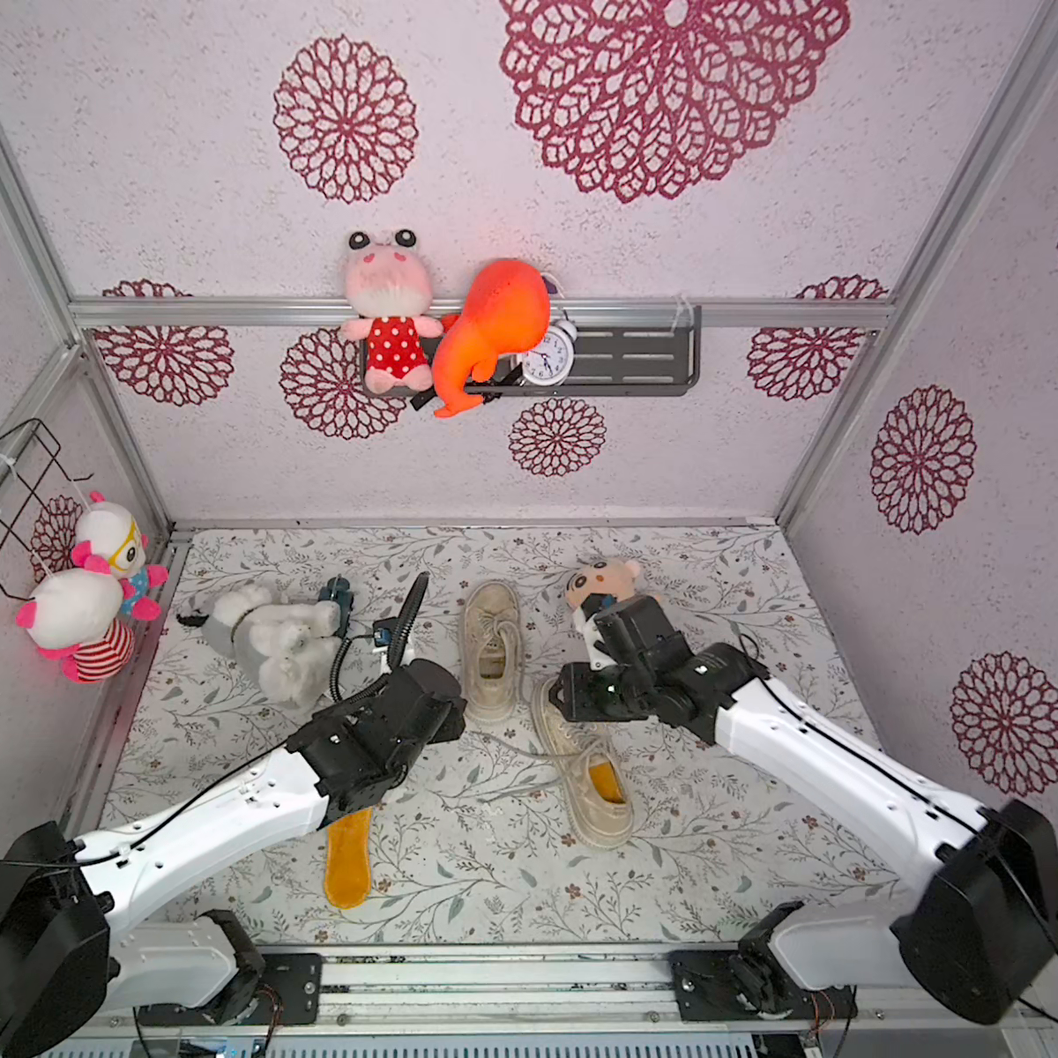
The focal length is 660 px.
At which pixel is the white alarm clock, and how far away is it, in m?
(551, 363), 0.919 m
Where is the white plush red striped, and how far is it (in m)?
(70, 618), 0.867 m
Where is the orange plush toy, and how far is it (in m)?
(504, 312), 0.843 m
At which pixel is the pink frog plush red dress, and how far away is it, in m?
(391, 281), 0.835 m
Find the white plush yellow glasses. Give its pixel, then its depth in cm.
(108, 540), 95.5 cm
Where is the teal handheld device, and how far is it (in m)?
(337, 590), 1.023 m
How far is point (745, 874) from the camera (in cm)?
84.1
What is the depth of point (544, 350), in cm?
91.8
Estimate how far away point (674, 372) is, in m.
0.961
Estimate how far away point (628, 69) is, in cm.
74.4
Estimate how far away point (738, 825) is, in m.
0.879
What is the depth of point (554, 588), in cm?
114.8
